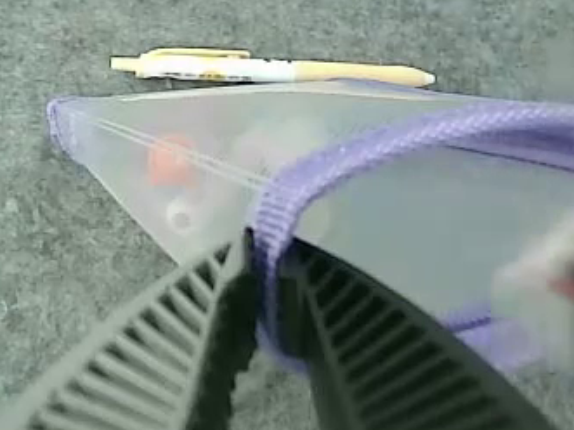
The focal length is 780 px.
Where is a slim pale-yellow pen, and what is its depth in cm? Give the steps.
Pixel: (273, 68)
Endpoints: (110, 61), (432, 73)
Size in pixels = √((432 − 110)² + (73 − 61)²) = 322 px
True size ≈ 14.7 cm
Depth = focal length × true size / size in pixels = 780 × 14.7 / 322 = 35.6 cm
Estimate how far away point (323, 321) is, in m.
0.111
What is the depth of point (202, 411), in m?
0.093
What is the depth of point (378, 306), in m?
0.115
